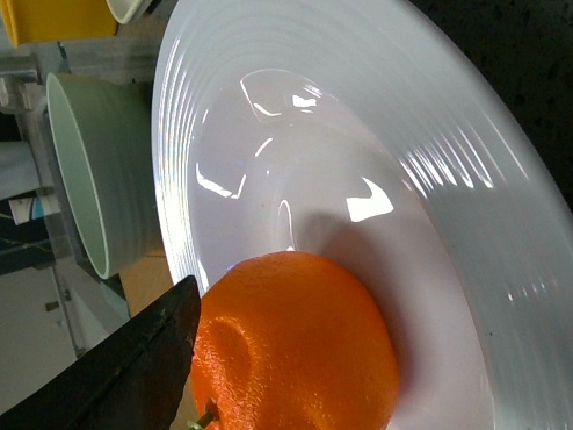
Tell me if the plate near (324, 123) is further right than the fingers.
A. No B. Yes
A
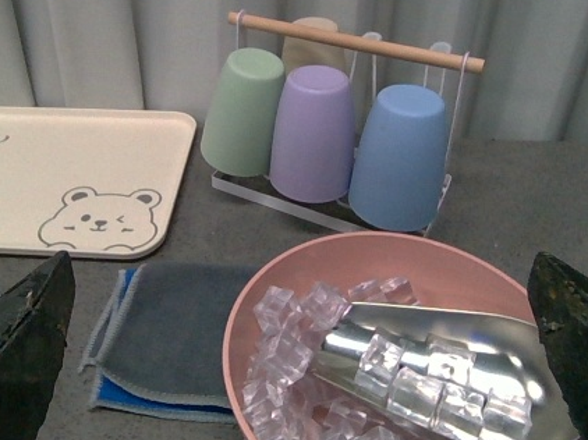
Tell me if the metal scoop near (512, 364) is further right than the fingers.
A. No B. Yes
B
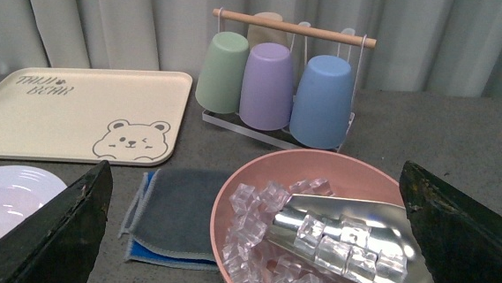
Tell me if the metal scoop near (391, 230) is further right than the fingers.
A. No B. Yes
B
